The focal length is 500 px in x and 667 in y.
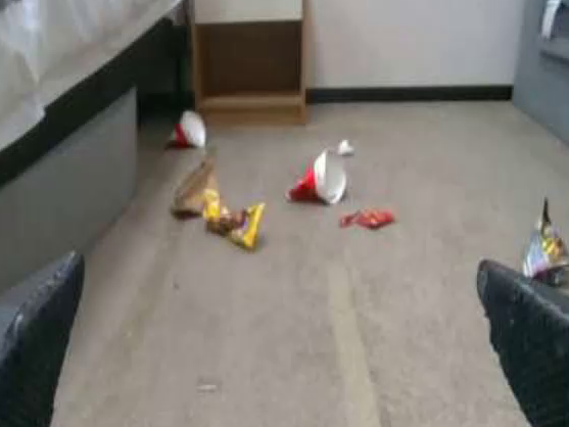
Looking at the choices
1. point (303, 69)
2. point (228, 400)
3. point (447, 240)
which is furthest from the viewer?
point (303, 69)

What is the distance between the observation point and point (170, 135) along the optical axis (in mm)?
1650

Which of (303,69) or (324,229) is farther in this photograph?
(303,69)

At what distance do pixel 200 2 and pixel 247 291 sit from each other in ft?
3.313

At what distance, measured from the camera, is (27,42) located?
627 millimetres

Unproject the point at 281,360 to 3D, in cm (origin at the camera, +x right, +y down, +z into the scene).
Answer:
(-0.5, 15.3, 69.1)

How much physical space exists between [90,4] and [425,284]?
675 millimetres

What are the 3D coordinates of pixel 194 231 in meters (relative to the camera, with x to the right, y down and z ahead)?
(-0.186, 0.029, 1.026)

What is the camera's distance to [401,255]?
963 mm

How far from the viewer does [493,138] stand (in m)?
1.636

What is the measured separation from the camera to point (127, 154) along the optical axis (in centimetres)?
115.8

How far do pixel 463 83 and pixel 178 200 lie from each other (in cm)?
135.9

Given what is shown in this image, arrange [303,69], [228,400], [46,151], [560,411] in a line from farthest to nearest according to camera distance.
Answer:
[303,69] → [46,151] → [228,400] → [560,411]

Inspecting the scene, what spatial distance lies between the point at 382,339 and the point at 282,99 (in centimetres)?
112.2

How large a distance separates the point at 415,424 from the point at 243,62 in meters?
1.485

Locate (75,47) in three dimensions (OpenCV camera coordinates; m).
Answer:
(-0.346, -0.207, 0.809)

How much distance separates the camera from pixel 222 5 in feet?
5.332

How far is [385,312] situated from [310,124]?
1.024 metres

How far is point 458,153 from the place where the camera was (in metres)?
1.494

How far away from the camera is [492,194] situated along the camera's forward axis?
4.059 feet

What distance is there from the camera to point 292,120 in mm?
1755

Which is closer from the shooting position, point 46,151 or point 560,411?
point 560,411

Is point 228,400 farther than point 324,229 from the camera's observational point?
No
